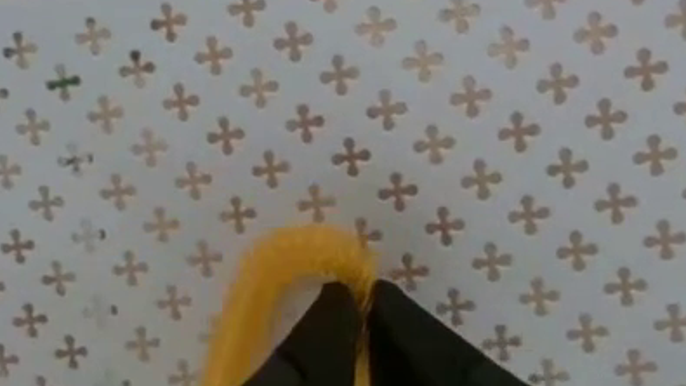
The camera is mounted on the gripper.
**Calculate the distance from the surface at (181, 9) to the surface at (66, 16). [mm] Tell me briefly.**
Just about 23 millimeters.

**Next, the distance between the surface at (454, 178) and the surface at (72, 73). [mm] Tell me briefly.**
Around 76 millimeters.

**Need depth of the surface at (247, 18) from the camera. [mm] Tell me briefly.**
Somewhere near 107 millimeters.

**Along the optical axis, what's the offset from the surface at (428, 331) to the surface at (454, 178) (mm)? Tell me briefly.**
Around 24 millimeters deeper.

